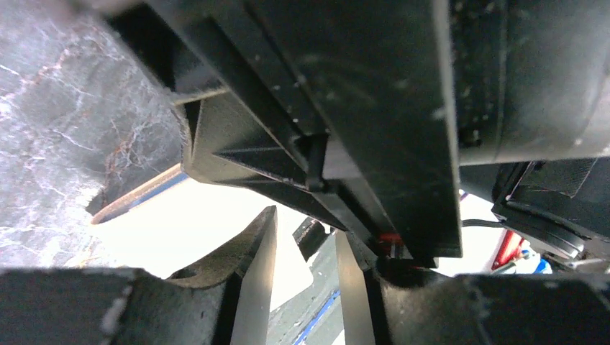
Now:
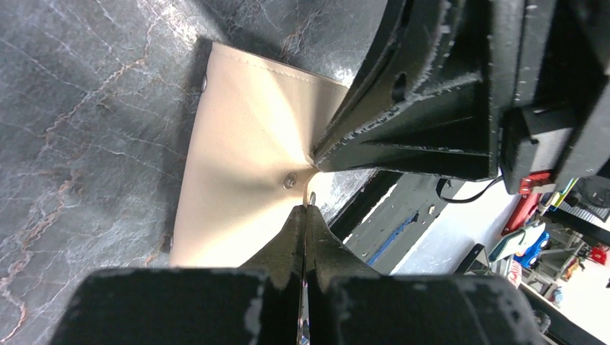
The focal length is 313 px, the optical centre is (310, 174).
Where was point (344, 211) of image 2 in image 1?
hidden
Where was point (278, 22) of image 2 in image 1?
[93, 144]
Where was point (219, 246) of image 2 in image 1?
out of view
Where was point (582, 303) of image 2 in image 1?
out of view
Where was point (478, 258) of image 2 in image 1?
hidden
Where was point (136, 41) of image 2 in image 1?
out of view
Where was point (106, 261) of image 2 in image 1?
out of view
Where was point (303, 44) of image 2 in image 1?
[134, 156]
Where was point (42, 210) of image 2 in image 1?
out of view
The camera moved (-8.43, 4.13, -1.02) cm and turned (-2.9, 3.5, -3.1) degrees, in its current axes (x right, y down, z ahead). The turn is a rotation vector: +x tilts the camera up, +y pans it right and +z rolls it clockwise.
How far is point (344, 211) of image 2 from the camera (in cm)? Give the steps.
Match in image 1: hidden, so can't triangulate
Estimated depth ≈ 24.0 cm
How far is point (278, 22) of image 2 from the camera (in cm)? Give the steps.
Match in image 1: (93, 144)
Lens distortion: small
Without the rotation = (93, 144) rotated by (2.9, -3.5, 3.1) degrees = (64, 113)
Disparity in x = 64 - 278 = -214 px
Pixels from centre = 64 - 310 = -246 px
Depth = (focal length · move right - pixels from centre · move ahead) / disparity = (313 · (-8.43) - (-246) · (-1.02)) / (-214) = (-2638.59 - 250.92) / (-214) = -2889.51 / (-214) = 13.5 cm
